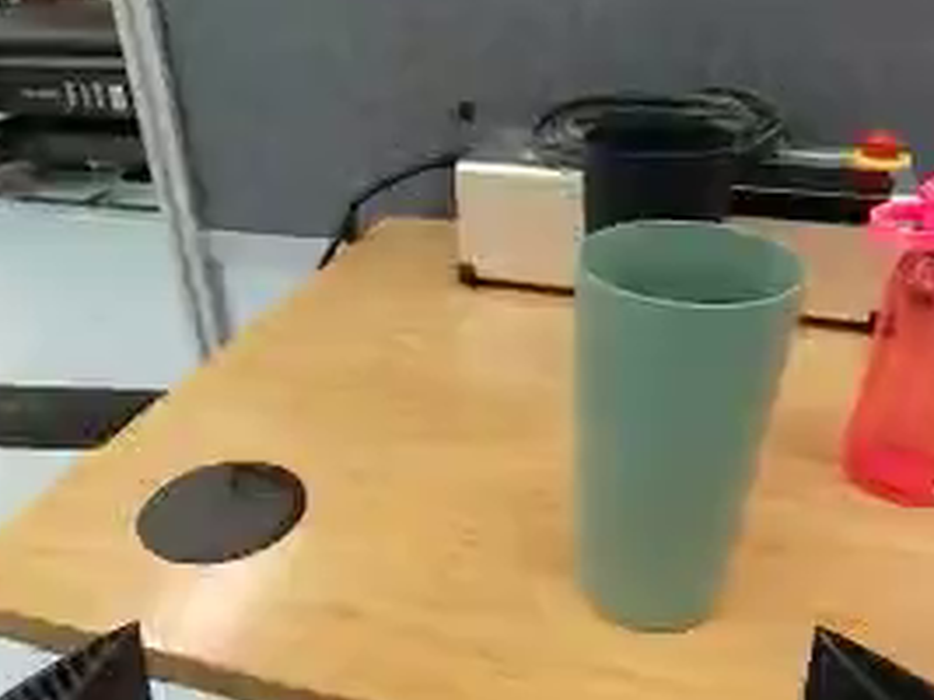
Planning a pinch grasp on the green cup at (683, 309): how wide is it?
7.2 cm
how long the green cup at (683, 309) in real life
17.9 cm
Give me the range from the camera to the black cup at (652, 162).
45.0 cm
